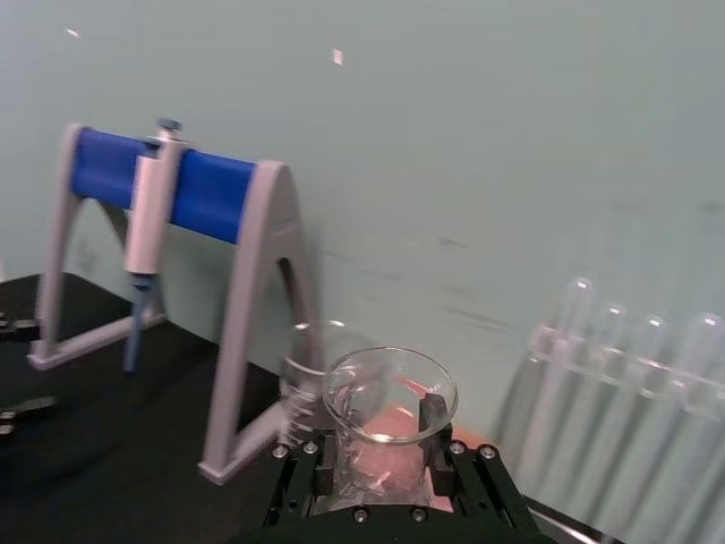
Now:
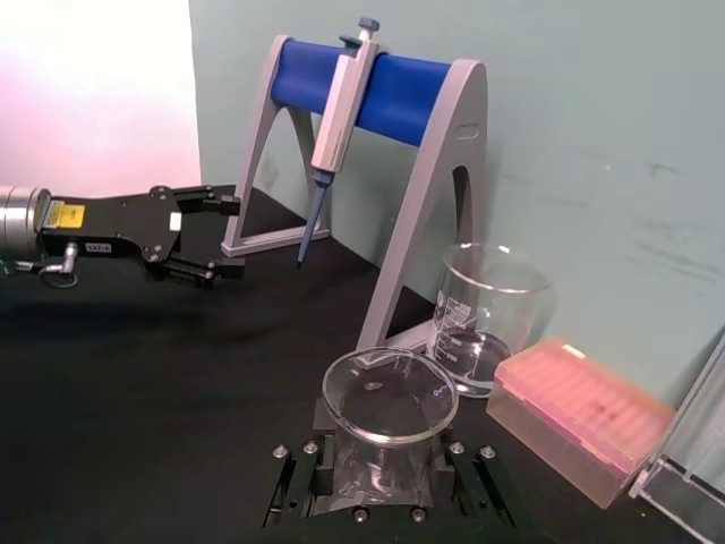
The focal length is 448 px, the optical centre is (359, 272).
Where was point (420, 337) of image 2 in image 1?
[274, 423]
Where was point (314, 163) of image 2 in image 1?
[128, 267]
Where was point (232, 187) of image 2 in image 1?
[37, 279]
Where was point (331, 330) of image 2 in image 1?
[176, 436]
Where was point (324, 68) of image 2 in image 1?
[126, 164]
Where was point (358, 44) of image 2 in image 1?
[159, 145]
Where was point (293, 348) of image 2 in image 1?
[134, 471]
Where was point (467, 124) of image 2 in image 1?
[281, 219]
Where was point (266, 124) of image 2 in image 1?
[69, 216]
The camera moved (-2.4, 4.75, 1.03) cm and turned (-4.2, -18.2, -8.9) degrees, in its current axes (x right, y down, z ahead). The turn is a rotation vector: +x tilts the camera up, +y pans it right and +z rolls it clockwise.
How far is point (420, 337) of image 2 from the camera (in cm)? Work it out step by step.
In image 1: (274, 423)
Lens distortion: small
Corrected for the turn = (274, 423) rotated by (4.2, 18.2, 8.9) degrees = (398, 382)
Disparity in y = 382 - 337 = 45 px
Pixels from centre = 382 - 272 = 110 px
Depth = (focal length × move down - pixels from centre × move ahead) / disparity = (448 × 4.75 - 110 × 1.03) / 45 = (2128 - 113.3) / 45 = 2014.7 / 45 = 44.8 cm
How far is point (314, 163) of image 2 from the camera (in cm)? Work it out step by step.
In image 1: (128, 267)
Lens distortion: small
Corrected for the turn = (128, 267) rotated by (4.2, 18.2, 8.9) degrees = (292, 214)
Disparity in y = 214 - 163 = 51 px
Pixels from centre = 214 - 272 = -58 px
Depth = (focal length × move down - pixels from centre × move ahead) / disparity = (448 × 4.75 - (-58) × 1.03) / 51 = (2128 - (-59.74)) / 51 = 2187.74 / 51 = 42.9 cm
